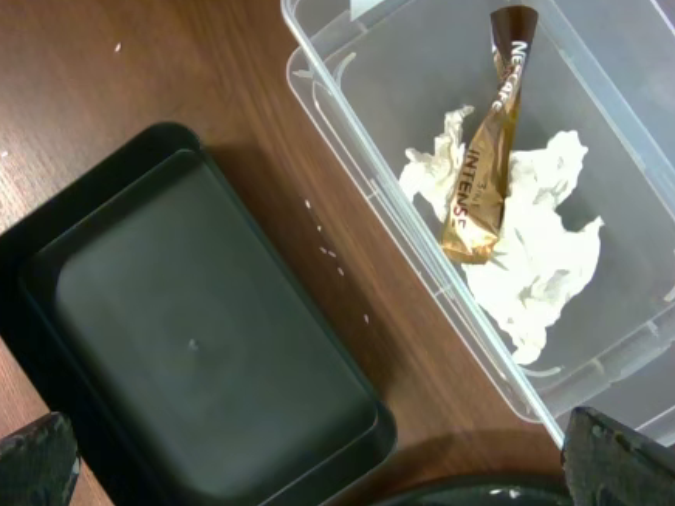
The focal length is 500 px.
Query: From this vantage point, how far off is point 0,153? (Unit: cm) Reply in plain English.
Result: I'd say 37.3 centimetres.
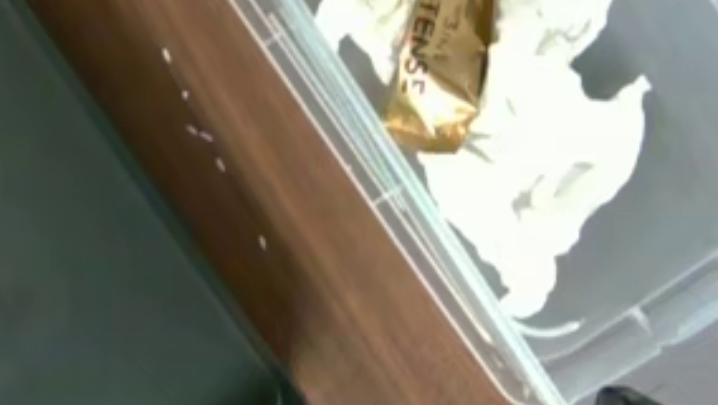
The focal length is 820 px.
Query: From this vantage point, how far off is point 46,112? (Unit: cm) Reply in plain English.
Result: I'd say 34.6 centimetres.
